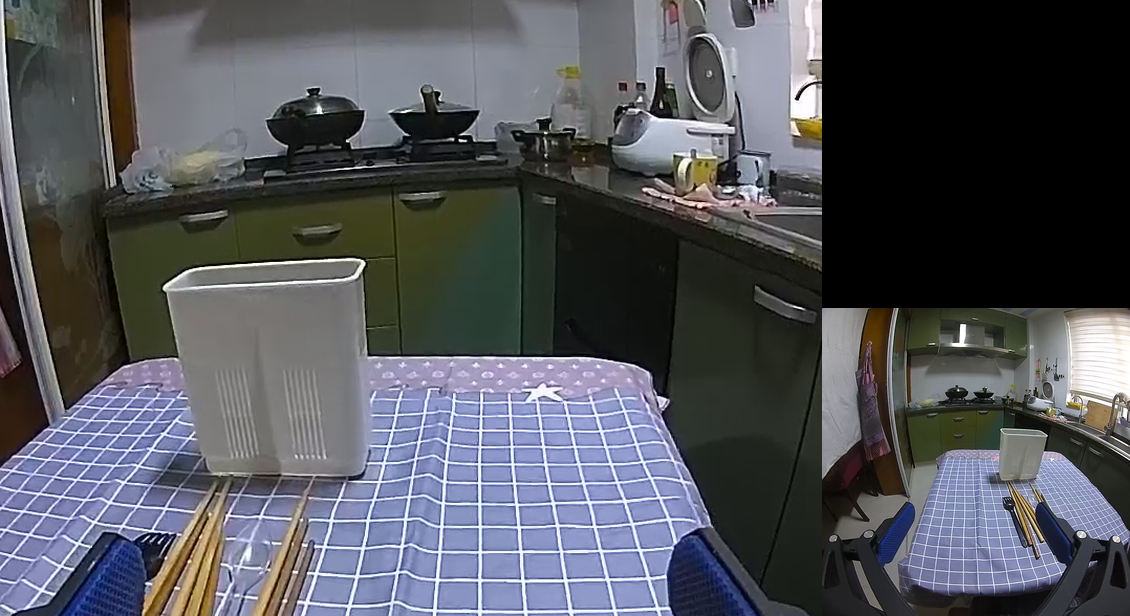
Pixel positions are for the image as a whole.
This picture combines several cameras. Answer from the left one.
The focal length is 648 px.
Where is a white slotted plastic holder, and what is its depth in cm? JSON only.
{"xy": [275, 367], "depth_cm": 46.3}
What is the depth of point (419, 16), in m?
2.187
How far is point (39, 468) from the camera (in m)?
0.524
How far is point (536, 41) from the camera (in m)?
2.279
